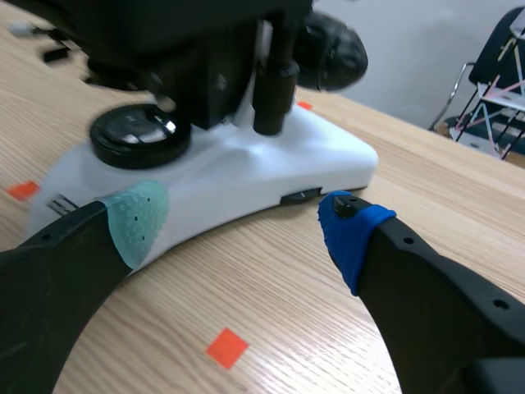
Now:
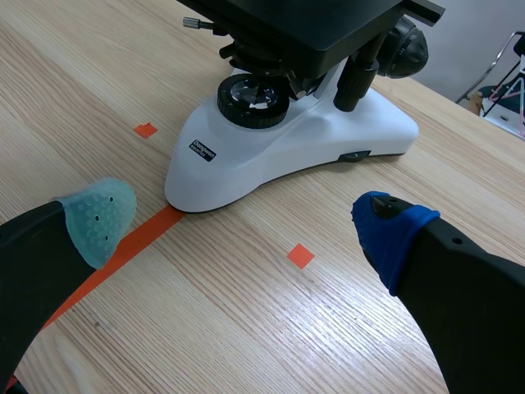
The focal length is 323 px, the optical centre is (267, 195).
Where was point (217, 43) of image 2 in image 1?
hidden
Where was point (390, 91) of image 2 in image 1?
[344, 120]
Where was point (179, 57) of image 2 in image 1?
[91, 103]
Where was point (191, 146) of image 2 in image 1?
[51, 204]
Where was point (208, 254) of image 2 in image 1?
[81, 363]
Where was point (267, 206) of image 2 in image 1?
[183, 276]
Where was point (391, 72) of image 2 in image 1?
[325, 83]
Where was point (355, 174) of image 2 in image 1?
[306, 219]
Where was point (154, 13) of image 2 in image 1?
[71, 63]
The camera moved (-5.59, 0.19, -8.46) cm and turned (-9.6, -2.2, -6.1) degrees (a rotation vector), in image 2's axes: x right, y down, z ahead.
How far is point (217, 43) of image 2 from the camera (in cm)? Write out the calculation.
Match in image 1: hidden, so can't triangulate
Estimated depth ≈ 48.0 cm
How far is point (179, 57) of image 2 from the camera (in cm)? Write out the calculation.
Match in image 1: (91, 103)
Lens distortion: small
With the camera's turn undone = (91, 103) rotated by (9.6, 2.2, 6.1) degrees = (109, 25)
Parallax in x = 109 - 179 = -70 px
Pixels from centre = 109 - 267 = -158 px
Depth = (focal length × move right - pixels from centre × move ahead) / parallax = (323 × (-5.59) - (-158) × (-8.46)) / (-70) = (-1805.57 - 1336.68) / (-70) = -3142.25 / (-70) = 44.9 cm
